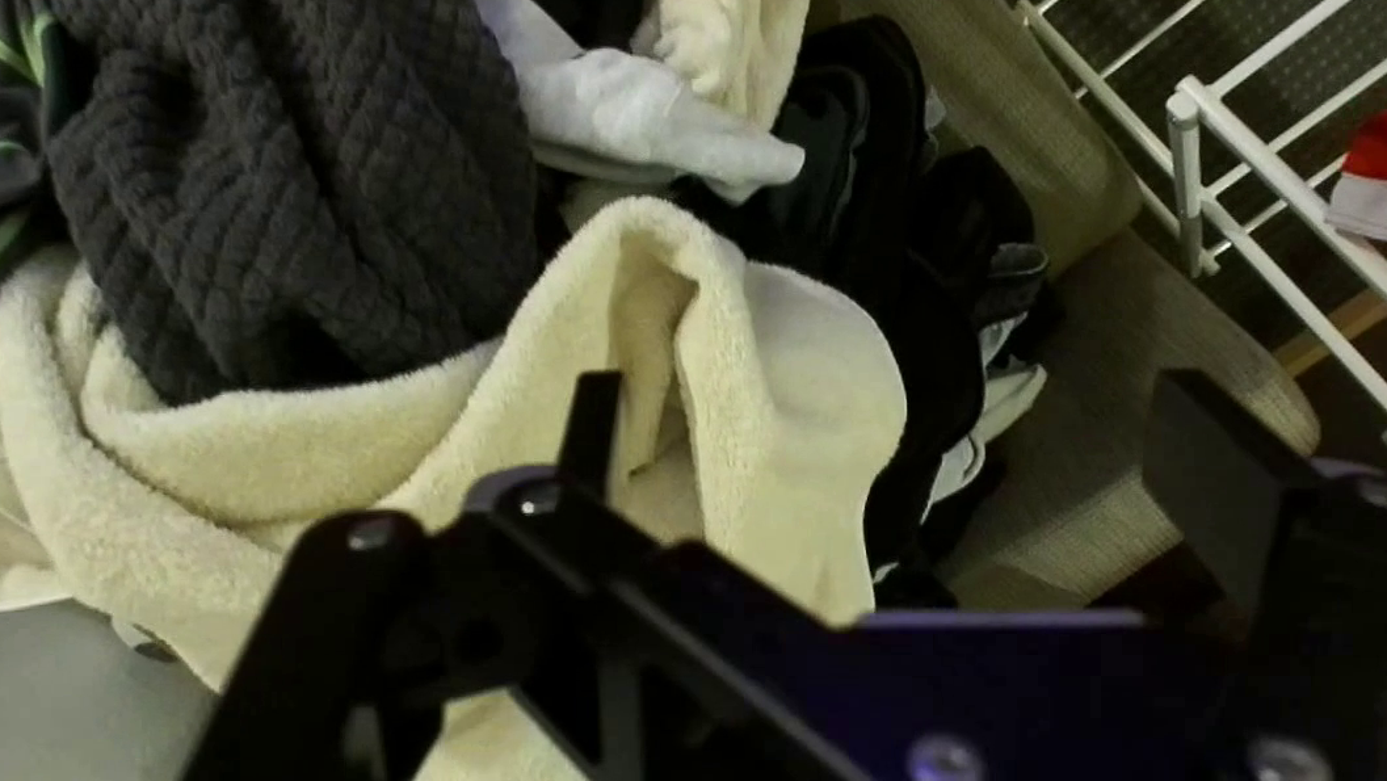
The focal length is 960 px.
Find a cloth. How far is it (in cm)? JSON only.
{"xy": [290, 162], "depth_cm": 40.2}
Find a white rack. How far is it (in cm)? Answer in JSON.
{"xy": [1201, 116], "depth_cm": 61.8}
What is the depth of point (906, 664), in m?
0.085
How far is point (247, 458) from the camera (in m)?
0.405
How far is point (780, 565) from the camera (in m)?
0.496
